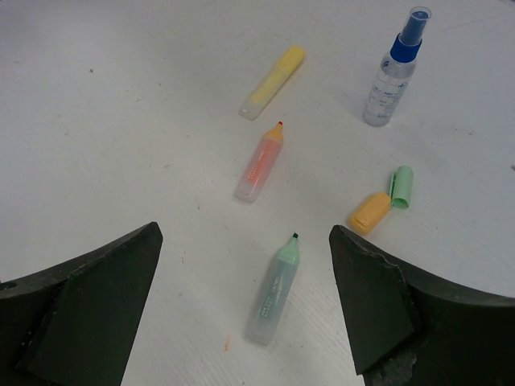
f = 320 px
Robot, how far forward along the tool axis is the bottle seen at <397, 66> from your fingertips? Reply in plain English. 19.3 cm or so.
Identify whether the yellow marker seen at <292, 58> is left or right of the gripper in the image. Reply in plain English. Looks like right.
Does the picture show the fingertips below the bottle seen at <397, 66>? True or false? True.
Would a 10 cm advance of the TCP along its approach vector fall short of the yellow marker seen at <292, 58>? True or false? True.
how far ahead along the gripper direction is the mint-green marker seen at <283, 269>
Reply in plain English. The mint-green marker seen at <283, 269>: 5.1 cm.
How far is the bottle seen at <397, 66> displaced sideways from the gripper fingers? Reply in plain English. 13.3 cm to the right, roughly.
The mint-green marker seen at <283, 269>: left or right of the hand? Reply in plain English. Easy: right.
